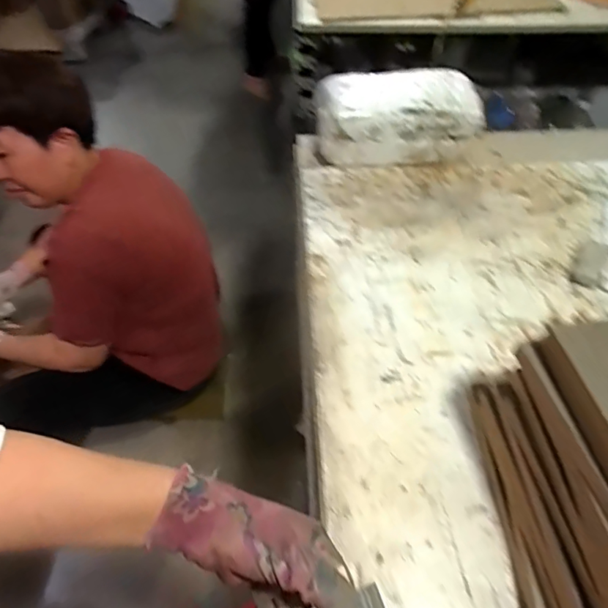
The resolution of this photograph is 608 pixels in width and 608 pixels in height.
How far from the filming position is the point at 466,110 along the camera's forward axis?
0.70 meters

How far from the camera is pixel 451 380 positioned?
20.65 inches

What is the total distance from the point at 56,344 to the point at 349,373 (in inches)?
30.82

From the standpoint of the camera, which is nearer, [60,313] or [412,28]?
[60,313]

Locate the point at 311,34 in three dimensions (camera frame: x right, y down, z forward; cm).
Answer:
(1.9, -68.0, 117.6)

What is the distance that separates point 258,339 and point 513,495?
4.379 ft

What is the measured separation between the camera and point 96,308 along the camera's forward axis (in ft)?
3.10

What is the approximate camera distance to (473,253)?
644 millimetres

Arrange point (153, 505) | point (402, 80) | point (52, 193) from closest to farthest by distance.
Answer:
point (153, 505), point (402, 80), point (52, 193)

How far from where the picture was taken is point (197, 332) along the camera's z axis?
3.476 feet

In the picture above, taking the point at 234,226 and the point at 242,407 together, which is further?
the point at 234,226

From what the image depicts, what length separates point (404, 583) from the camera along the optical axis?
40.7cm

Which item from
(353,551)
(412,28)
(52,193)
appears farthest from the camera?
(412,28)

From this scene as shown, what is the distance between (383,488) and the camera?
455mm

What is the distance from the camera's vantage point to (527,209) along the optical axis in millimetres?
700

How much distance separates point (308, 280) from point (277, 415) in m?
1.07

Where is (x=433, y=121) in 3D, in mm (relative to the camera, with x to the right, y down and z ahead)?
(193, -273, 696)

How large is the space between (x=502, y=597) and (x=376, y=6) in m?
1.48

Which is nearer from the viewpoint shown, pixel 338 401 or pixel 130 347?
pixel 338 401

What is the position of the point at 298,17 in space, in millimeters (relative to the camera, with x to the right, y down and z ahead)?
(-13, -688, 1116)

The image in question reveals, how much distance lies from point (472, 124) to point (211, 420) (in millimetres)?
1071

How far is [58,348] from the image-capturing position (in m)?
1.02

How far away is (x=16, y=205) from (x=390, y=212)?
1919mm
